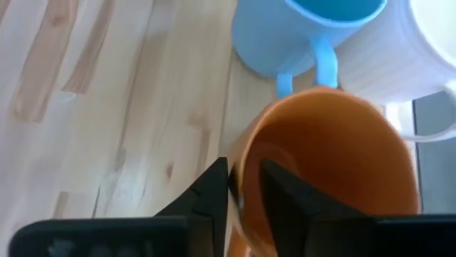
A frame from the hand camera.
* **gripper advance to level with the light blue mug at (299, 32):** 0.051 m
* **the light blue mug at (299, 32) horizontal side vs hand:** right
